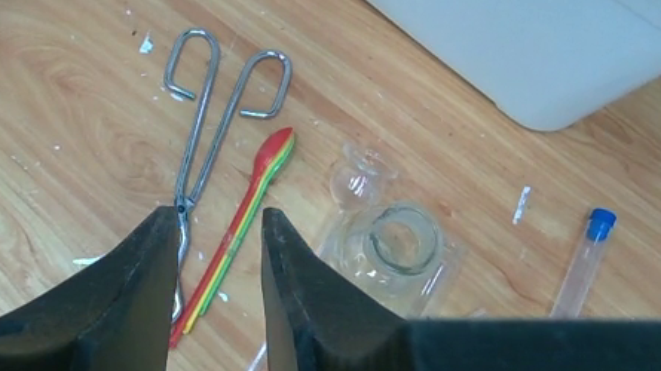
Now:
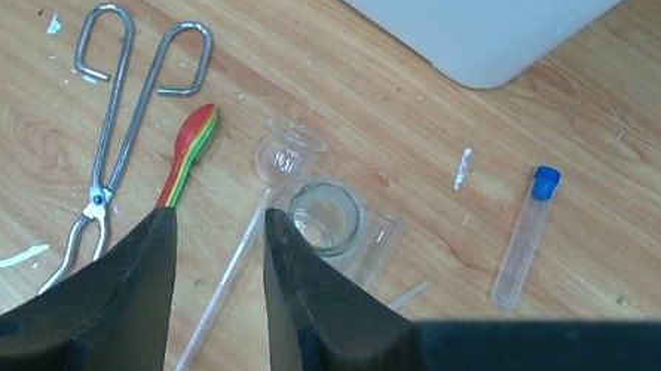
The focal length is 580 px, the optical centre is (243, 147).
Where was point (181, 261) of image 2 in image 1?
[249, 272]
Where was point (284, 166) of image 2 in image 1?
[356, 191]
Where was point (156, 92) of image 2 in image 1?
[238, 113]
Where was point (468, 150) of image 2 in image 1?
[527, 188]
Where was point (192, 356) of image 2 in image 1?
[261, 362]
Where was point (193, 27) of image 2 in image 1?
[274, 55]
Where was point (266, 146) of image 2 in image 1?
[339, 170]
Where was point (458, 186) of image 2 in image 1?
[516, 221]
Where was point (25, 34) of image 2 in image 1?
[119, 52]
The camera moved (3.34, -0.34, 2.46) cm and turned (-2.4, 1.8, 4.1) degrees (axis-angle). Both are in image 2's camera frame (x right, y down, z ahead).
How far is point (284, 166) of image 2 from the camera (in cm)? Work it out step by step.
Match in image 1: (356, 191)
Lens distortion: small
With the camera's turn undone = (356, 191) rotated by (2.4, -1.8, -4.1) degrees = (339, 159)
Parallax in x = 339 - 284 = 55 px
Pixels from centre = 339 - 243 = 96 px
Depth = (focal length * move right - pixels from centre * move ahead) / parallax = (580 * 3.34 - 96 * 2.46) / 55 = (1937.2 - 236.16) / 55 = 1701.04 / 55 = 30.9 cm
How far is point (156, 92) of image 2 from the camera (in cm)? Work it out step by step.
Match in image 1: (238, 113)
Lens distortion: small
With the camera's turn undone = (238, 113) rotated by (2.4, -1.8, -4.1) degrees = (216, 90)
Parallax in x = 216 - 156 = 60 px
Pixels from centre = 216 - 243 = -27 px
Depth = (focal length * move right - pixels from centre * move ahead) / parallax = (580 * 3.34 - (-27) * 2.46) / 60 = (1937.2 - (-66.42)) / 60 = 2003.62 / 60 = 33.4 cm
